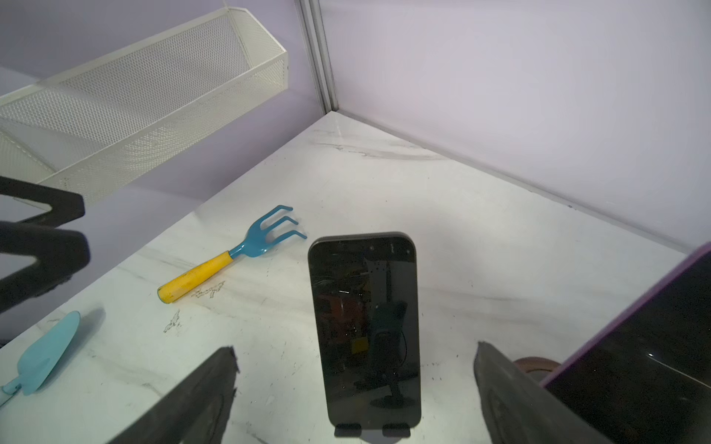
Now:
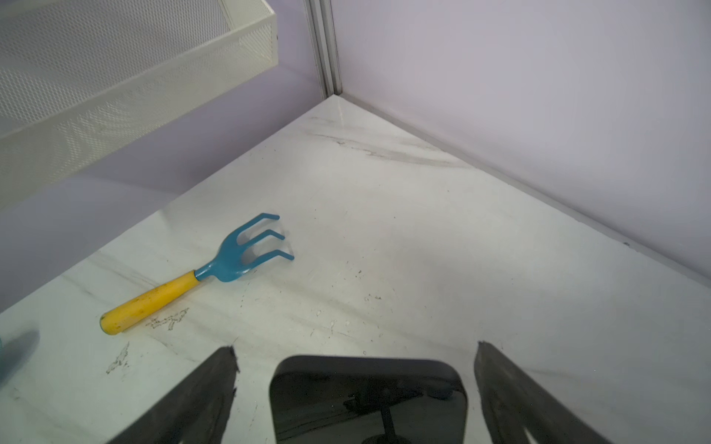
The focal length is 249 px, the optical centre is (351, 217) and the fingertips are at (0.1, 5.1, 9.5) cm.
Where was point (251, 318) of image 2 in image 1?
[276, 283]
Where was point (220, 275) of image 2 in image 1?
[249, 252]
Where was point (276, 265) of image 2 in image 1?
[293, 244]
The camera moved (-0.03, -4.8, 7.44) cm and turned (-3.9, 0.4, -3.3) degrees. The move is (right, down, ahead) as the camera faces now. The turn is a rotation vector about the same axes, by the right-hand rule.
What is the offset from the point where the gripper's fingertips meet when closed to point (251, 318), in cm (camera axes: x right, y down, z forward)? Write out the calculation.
Match in image 1: (276, 283)
Lens distortion: small
With the camera's turn undone = (276, 283) rotated by (3.9, -0.4, 3.3) degrees = (272, 261)
Parallax in y = 261 - 318 = -57 px
Pixels from centre = 261 - 217 = 44 px
Depth = (focal length * move down - pixels from centre * move ahead) / parallax = (249 * (-4.8) - 44 * 7.44) / (-57) = (-1195.2 - 327.36) / (-57) = -1522.56 / (-57) = 26.7 cm
Right of the camera ~ -10.7 cm
Down from the camera ~ 10.2 cm
From the fingertips = (right, down, depth) - fingertips = (-10.7, 10.2, 26.7) - (0.1, 5.1, 9.5) = (-10.8, 5.1, 17.2) cm
Between the fingers? no
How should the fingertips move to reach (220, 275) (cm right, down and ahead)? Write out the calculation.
Match in image 1: (249, 252)
Lens distortion: small
With the camera's turn undone = (249, 252) rotated by (3.9, -0.4, 3.3) degrees = (246, 229)
Parallax in y = 229 - 275 = -46 px
Pixels from centre = 229 - 217 = 12 px
Depth = (focal length * move down - pixels from centre * move ahead) / parallax = (249 * (-4.8) - 12 * 7.44) / (-46) = (-1195.2 - 89.28) / (-46) = -1284.48 / (-46) = 27.9 cm
Right of the camera ~ -14.6 cm
Down from the camera ~ 6.1 cm
From the fingertips = (right, down, depth) - fingertips = (-14.6, 6.1, 27.9) - (0.1, 5.1, 9.5) = (-14.7, 1.0, 18.4) cm
Between the fingers? no
